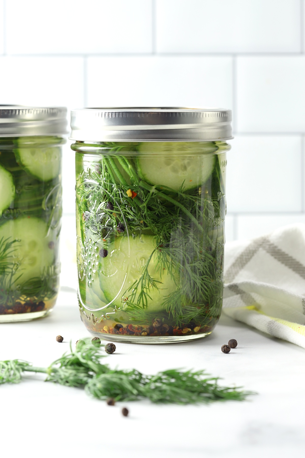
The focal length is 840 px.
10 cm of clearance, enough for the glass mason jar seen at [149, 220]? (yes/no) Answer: yes
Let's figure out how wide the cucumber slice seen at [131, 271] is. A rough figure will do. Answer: 4 cm
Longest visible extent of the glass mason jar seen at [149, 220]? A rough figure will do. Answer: 13 cm
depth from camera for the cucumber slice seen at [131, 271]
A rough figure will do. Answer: 47 cm
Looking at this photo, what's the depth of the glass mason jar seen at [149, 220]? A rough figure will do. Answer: 46 cm
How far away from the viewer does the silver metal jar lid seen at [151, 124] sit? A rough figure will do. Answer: 46 cm
